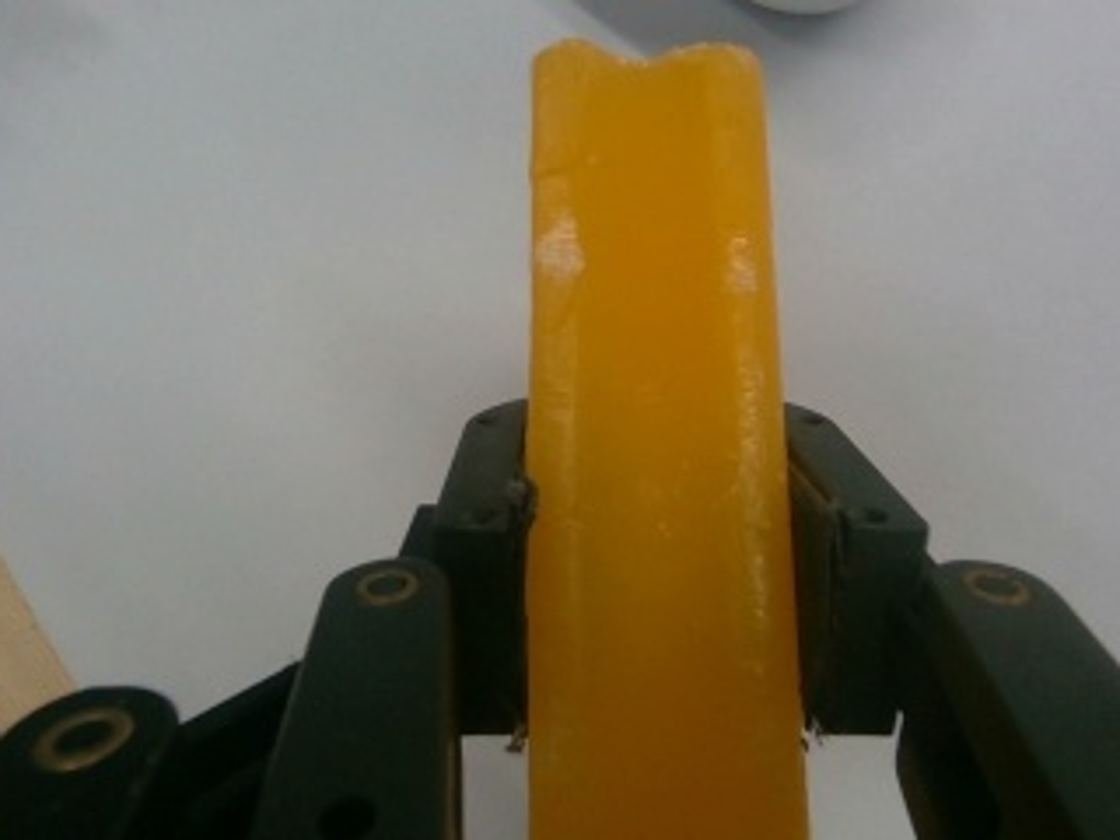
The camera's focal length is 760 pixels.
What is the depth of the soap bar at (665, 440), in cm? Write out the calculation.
Real size ≈ 2.8 cm
Endpoints: (527, 443), (782, 439)
Apparent size = √((782 − 527)² + (443 − 439)²) = 255 px
Distance from the camera = focal length × real size ÷ apparent size = 760 × 2.8 ÷ 255 = 8.3 cm
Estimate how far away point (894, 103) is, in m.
0.229
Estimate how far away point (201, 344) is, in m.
0.220
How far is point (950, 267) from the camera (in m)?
0.212
